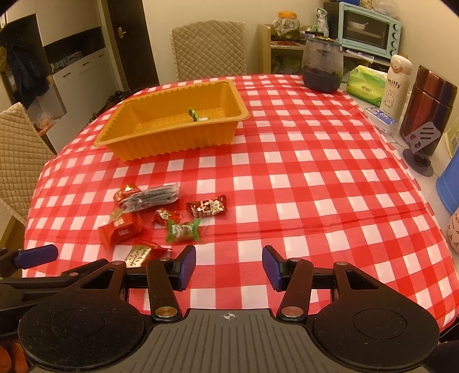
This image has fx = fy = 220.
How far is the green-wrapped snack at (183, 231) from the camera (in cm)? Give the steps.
True span ≈ 2.3 cm
Edges: (183, 222), (184, 241)
Apparent span = sqrt((184 - 183)^2 + (241 - 222)^2) = 19 px
Depth = focal length * true span / apparent span = 220 * 2.3 / 19 = 26.6 cm
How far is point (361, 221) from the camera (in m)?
0.254
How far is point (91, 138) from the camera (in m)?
0.471
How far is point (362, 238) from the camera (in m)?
0.238
